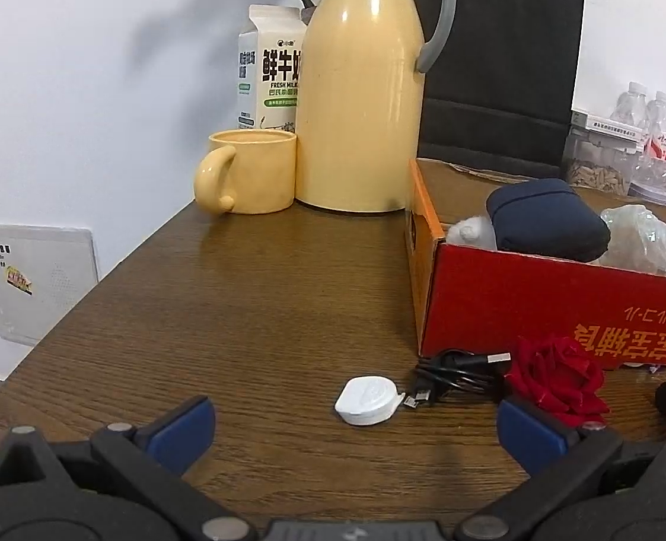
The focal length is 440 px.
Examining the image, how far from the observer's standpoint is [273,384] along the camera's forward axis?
0.221m

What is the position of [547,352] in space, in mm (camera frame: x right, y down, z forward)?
(107, 40, 200)

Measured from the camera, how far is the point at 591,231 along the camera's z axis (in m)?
0.227

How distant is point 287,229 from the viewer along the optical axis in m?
0.424

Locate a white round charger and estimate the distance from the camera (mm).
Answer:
(369, 399), 195 mm

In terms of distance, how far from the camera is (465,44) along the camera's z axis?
521 millimetres

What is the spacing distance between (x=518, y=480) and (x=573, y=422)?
0.136ft

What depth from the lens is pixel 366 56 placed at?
1.327 ft

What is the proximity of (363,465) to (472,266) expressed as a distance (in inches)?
4.30

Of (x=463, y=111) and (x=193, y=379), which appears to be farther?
(x=463, y=111)

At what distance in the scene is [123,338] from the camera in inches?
9.76

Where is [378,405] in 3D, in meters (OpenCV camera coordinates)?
(0.020, 0.060, 0.191)

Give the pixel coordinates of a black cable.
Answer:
[455, 375]

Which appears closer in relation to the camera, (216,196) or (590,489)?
(590,489)

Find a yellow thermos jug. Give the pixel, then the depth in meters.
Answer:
(366, 79), 0.415 meters

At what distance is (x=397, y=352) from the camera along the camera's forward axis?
253mm

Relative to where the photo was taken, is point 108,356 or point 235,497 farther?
point 108,356

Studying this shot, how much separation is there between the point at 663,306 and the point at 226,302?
28.0cm

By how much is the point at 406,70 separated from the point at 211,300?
30.1 cm

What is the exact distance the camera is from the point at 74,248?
2.706ft
